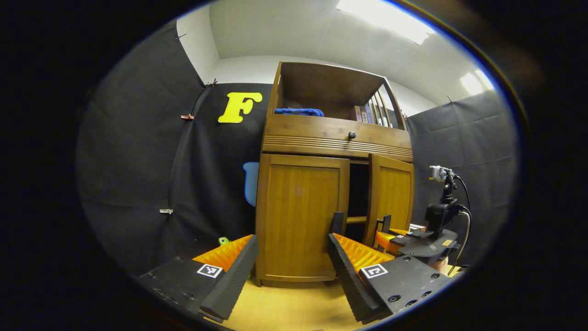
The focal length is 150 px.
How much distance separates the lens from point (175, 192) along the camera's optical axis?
705 mm

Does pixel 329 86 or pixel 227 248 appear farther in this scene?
pixel 329 86

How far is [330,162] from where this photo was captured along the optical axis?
433 millimetres

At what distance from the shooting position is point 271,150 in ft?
1.46

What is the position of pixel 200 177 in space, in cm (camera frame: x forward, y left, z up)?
(80.2, 58.2, -7.6)

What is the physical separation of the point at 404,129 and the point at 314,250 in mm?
635

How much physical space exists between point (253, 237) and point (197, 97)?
1265mm

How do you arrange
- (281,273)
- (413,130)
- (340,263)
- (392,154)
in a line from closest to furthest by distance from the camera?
(340,263)
(281,273)
(392,154)
(413,130)

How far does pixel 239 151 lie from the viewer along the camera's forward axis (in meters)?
0.87

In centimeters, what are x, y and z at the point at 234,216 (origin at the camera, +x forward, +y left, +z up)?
(81.0, 35.5, -34.3)

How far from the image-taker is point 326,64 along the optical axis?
586 mm

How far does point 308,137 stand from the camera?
455 mm

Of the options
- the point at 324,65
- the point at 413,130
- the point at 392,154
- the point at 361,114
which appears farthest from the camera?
the point at 413,130

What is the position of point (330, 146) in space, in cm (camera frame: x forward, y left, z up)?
(44.6, -11.9, 7.4)

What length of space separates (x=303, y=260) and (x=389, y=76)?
2726mm

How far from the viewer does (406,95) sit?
147.7cm

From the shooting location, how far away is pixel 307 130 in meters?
0.46

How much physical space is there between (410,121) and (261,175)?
1.52m

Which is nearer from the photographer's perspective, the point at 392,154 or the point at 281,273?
the point at 281,273

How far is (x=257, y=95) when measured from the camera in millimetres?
976

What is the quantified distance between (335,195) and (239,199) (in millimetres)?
627

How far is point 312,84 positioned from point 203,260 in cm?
95.5

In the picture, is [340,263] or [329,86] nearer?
[340,263]
